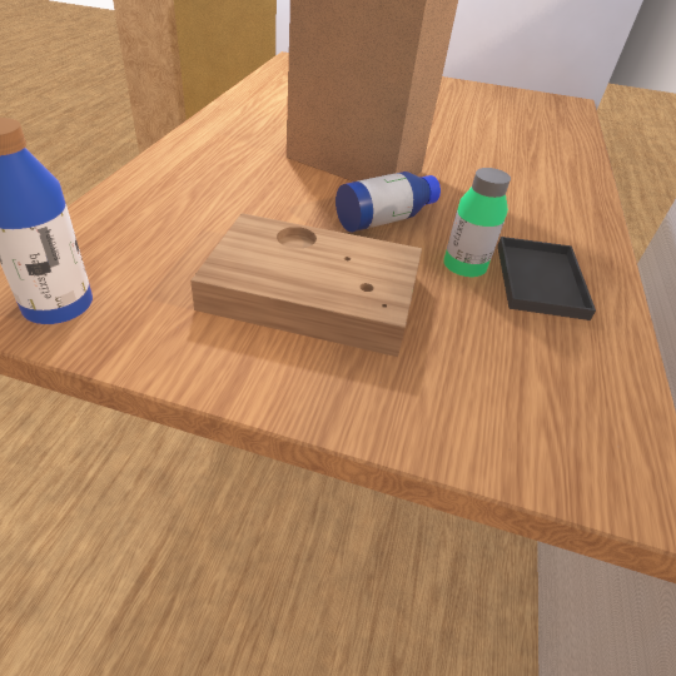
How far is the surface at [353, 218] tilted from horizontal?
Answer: 89°.
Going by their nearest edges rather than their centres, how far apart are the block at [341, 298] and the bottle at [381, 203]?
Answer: 4.1 cm.
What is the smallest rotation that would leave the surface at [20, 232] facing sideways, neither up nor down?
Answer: 0°.
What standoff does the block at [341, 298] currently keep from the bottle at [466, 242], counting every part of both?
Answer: 3.7 cm.
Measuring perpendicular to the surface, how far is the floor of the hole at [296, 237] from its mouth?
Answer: 0.9 cm.
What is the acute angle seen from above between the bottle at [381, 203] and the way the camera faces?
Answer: 54°.
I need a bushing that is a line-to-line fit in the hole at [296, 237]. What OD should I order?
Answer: 3.6 cm.
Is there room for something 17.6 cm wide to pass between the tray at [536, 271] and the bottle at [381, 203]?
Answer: No.
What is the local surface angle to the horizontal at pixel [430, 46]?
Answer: 90°.
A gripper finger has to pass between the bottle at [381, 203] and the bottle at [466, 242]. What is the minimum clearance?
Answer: 5.7 cm.
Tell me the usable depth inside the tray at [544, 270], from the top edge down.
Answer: 0.9 cm.
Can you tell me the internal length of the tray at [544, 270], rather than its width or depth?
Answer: 10.0 cm.
